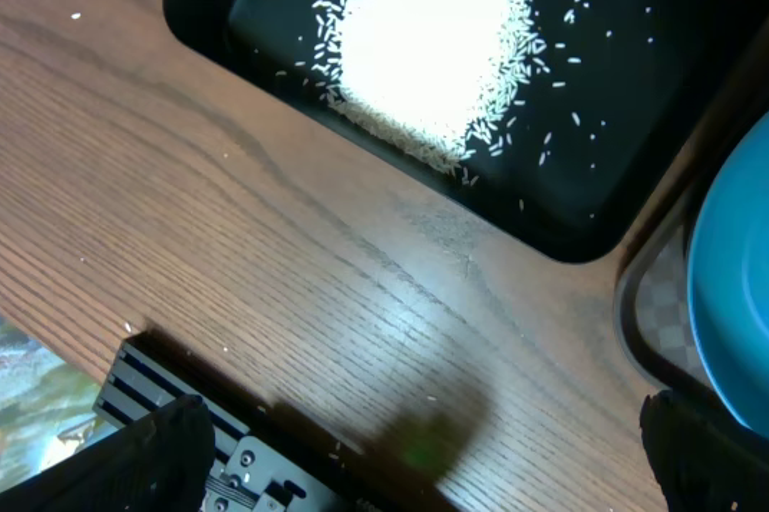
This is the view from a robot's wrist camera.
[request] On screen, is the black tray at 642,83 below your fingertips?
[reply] No.
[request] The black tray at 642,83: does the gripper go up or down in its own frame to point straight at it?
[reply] Up.
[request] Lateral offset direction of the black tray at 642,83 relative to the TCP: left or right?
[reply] right
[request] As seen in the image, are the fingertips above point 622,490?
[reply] Yes.
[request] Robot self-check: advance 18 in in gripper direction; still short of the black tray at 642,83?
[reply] No.
